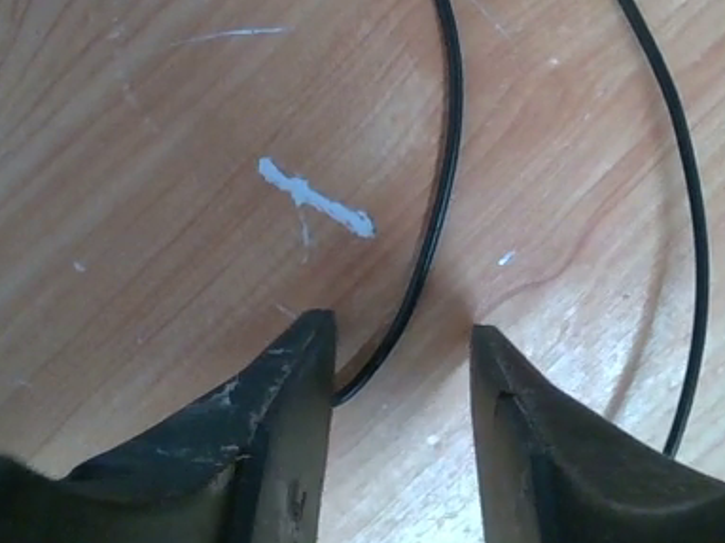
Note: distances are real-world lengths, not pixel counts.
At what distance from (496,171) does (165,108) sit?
0.066m

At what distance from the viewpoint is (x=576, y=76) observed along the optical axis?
0.471 feet

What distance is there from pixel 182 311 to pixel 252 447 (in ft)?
0.238

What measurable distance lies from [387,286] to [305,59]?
4.8 centimetres

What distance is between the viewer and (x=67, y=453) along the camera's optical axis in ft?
0.515

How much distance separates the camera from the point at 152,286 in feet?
0.490

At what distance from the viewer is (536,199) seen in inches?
5.87

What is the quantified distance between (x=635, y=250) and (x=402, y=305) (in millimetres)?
50

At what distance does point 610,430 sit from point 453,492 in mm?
81

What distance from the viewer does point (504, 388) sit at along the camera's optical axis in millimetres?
103

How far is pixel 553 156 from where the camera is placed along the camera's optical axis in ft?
0.483

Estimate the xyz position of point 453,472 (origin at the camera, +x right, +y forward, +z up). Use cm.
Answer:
(2.0, 16.3, -4.4)

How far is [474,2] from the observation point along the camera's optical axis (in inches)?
5.47

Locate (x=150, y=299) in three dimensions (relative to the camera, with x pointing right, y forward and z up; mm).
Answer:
(-42, 150, -6)

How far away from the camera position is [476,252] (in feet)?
0.496

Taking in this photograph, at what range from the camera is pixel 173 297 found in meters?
0.150

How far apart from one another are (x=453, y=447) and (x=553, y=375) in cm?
2.7

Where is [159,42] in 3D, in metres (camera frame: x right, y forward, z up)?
(-0.038, 0.138, 0.043)
